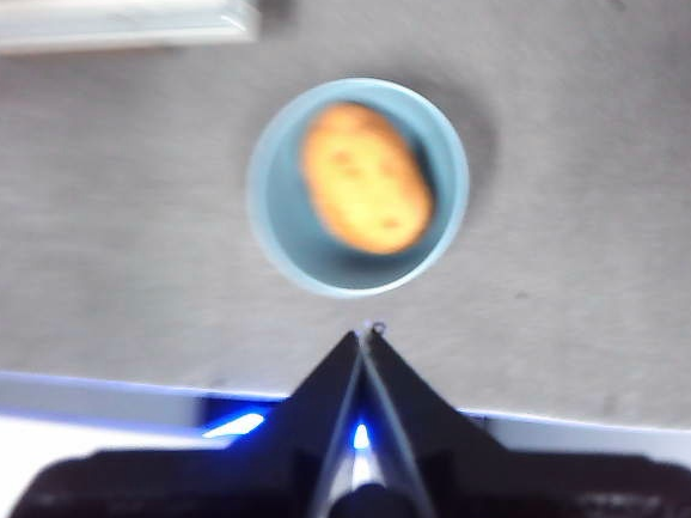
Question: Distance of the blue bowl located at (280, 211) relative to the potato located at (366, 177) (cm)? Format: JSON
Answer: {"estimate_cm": 6.1}

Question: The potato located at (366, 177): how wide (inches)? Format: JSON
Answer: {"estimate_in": 2.5}

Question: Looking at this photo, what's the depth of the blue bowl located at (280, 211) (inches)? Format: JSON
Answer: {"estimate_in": 12.8}

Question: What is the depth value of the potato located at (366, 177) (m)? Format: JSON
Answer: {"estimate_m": 0.296}

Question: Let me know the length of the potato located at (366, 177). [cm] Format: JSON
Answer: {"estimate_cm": 9.3}

